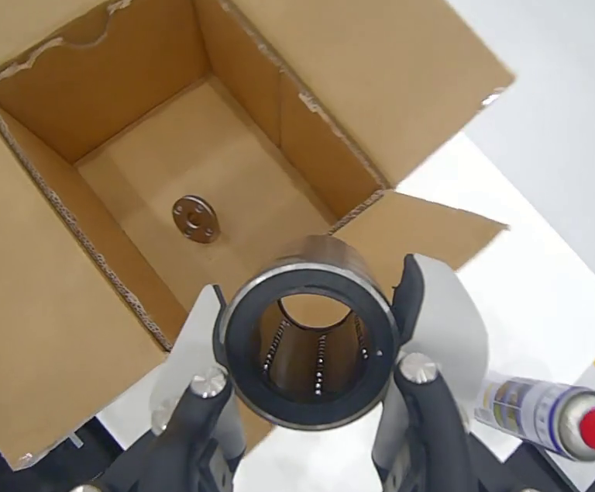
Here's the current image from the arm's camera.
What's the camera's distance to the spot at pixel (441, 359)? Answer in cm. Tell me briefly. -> 8.8 centimetres, roughly.
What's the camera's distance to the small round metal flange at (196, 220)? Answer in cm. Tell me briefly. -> 45.0 centimetres, roughly.
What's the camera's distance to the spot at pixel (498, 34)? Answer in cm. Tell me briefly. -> 136.9 centimetres, roughly.
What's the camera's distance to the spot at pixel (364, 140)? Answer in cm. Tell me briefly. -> 32.3 centimetres, roughly.
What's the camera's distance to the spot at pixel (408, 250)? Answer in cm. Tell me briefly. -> 24.3 centimetres, roughly.
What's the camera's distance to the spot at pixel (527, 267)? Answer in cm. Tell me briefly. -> 46.8 centimetres, roughly.
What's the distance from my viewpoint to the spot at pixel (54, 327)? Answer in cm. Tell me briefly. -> That's 27.3 centimetres.
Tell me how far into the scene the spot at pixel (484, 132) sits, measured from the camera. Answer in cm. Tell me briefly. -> The camera is 124.8 centimetres from the spot at pixel (484, 132).
